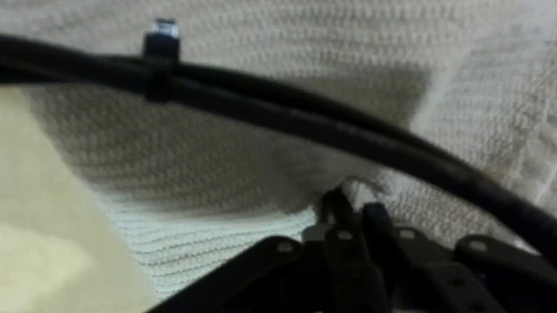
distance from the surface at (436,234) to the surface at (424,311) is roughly 77 mm
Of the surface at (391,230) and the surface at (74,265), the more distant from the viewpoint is the surface at (74,265).
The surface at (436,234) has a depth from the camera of 170 mm.
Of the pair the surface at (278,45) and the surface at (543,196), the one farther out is the surface at (543,196).
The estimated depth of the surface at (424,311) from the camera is 99 mm.
